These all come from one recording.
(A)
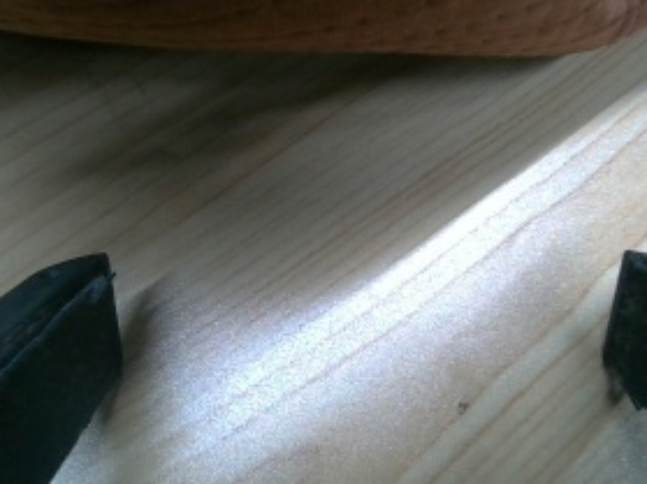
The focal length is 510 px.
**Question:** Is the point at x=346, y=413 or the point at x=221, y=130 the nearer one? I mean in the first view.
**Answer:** point at x=346, y=413

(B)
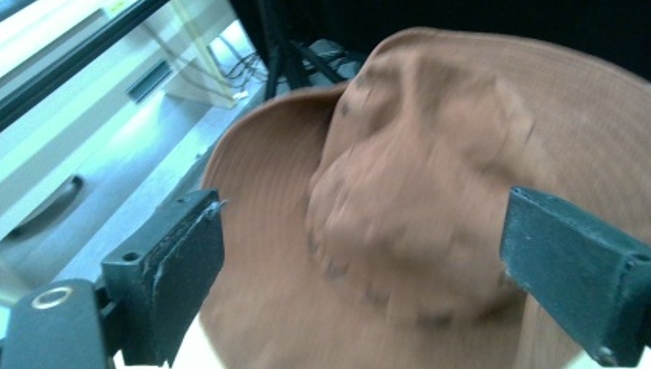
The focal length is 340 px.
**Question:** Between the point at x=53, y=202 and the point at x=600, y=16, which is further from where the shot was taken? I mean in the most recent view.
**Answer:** point at x=53, y=202

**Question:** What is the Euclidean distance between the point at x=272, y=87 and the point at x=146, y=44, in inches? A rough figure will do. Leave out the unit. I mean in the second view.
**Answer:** 20

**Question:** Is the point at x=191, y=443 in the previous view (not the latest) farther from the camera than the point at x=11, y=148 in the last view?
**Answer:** nope

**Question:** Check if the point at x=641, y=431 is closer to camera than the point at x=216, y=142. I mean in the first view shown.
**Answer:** yep

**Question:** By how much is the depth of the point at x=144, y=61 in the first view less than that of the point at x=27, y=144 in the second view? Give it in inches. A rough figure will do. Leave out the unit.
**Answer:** 38

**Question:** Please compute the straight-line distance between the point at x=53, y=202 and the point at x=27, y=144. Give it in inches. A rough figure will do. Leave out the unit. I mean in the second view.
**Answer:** 27

